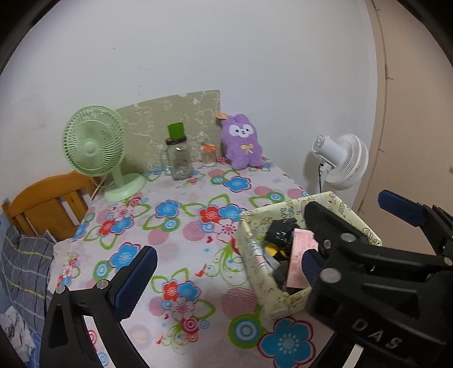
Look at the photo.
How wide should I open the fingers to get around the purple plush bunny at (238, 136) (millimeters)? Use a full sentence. In reality, the purple plush bunny at (238, 136) is 119 mm wide.
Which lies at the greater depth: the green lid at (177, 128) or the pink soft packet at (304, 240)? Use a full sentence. Of the green lid at (177, 128) and the pink soft packet at (304, 240), the camera is farther from the green lid.
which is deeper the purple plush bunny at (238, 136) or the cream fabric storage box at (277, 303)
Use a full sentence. Between the purple plush bunny at (238, 136) and the cream fabric storage box at (277, 303), the greater distance from the camera belongs to the purple plush bunny.
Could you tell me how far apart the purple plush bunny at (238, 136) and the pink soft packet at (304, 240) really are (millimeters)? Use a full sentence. Measured point to point, the purple plush bunny at (238, 136) and the pink soft packet at (304, 240) are 455 mm apart.
